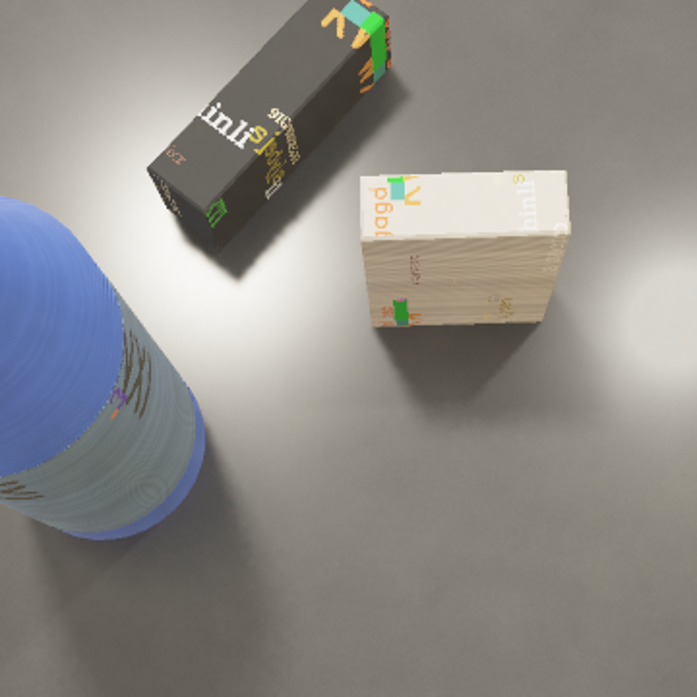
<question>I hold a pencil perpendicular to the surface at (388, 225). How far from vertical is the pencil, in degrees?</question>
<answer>1</answer>
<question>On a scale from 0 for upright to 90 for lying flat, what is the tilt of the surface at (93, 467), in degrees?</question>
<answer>0</answer>
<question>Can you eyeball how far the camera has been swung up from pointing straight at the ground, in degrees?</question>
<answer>17</answer>
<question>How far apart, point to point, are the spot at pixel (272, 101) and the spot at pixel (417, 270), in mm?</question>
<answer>73</answer>
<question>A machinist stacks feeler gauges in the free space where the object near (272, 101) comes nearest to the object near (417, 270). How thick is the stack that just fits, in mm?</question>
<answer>39</answer>
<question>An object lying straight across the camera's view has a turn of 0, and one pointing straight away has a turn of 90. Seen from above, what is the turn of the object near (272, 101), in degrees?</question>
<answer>50</answer>
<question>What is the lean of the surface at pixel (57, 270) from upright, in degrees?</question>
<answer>25</answer>
